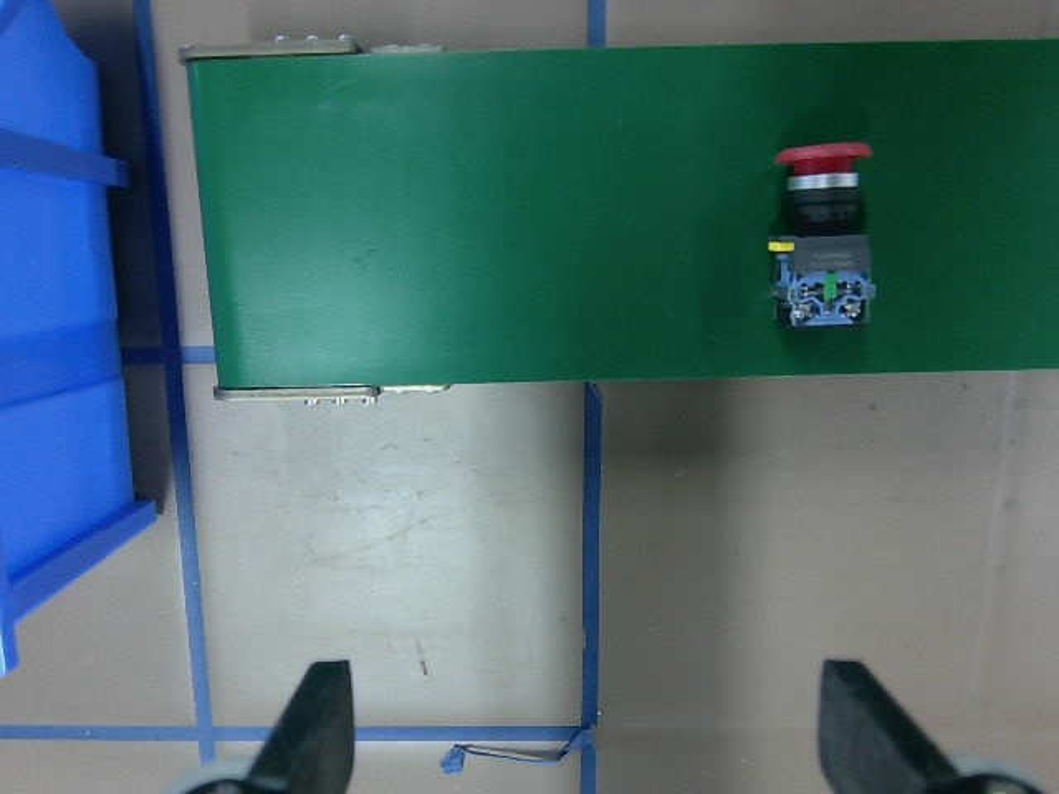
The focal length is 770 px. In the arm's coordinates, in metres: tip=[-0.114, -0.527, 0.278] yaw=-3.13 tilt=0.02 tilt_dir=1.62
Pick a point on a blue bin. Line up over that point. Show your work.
Blue bin: at (68, 505)
Going straight down, the gripper lands at: (558, 433)
Error right in the image ≈ -0.246 m
Error up in the image ≈ -0.020 m
Image right, in the arm's axes = (cos(yaw), sin(yaw)) = (cos(-3.13), sin(-3.13)) = (-1.000, -0.012)
Image up, in the arm's axes = (-sin(yaw), cos(yaw)) = (0.012, -1.000)
Move = error right × image right + error up × image up = -0.246 × (-1.000, -0.012) + (-0.020) × (0.012, -1.000) = (0.246, 0.023) m
Target = tip + move = (-0.114, -0.527) + (0.246, 0.023) = (0.132, -0.504) m
Length of the move = √(0.246² + 0.023²) = 0.247 m
Lined up before moving (within 0.02 m)? 0.247 ≥ 0.02, so no
